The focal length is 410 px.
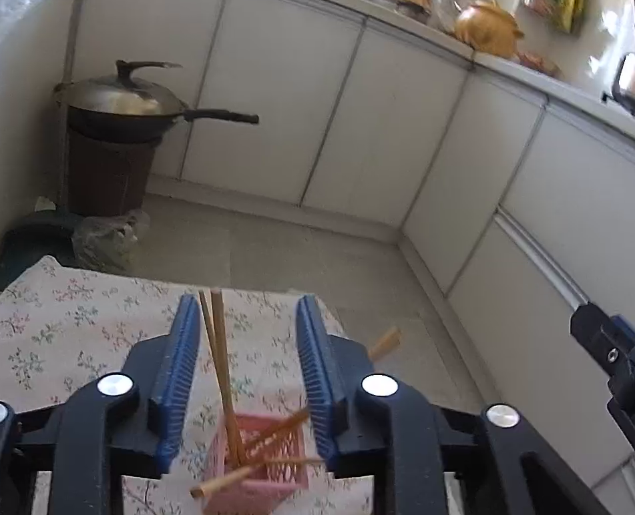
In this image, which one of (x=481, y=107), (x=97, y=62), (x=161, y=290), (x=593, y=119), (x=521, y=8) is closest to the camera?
(x=161, y=290)

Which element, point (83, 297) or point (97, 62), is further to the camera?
point (97, 62)

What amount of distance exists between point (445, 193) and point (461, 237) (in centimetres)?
17.9

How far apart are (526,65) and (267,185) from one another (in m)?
1.117

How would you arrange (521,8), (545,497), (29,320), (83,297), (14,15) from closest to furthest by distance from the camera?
(545,497) → (14,15) → (29,320) → (83,297) → (521,8)

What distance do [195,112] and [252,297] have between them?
0.491 m

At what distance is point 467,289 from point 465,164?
388 mm

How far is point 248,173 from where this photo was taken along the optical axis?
127.7cm

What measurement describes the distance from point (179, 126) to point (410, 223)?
2.854ft

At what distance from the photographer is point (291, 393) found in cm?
50.8

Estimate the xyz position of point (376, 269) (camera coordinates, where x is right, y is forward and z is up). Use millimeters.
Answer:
(204, 1401, -44)

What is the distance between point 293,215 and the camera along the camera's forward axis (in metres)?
1.411

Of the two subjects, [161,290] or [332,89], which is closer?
[161,290]

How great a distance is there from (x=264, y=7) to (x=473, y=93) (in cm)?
70.6

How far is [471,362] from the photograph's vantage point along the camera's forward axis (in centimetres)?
110.1

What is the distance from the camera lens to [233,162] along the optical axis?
1.243 metres

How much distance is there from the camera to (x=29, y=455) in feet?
0.201

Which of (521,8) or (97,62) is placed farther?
(521,8)

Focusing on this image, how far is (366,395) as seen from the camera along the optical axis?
8.3cm

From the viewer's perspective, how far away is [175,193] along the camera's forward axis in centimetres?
126.9

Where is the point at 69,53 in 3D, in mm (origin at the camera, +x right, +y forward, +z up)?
(-681, 889, 562)

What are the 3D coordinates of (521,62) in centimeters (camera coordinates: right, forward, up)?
(82.5, 132.9, 71.2)

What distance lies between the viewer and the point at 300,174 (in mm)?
1319
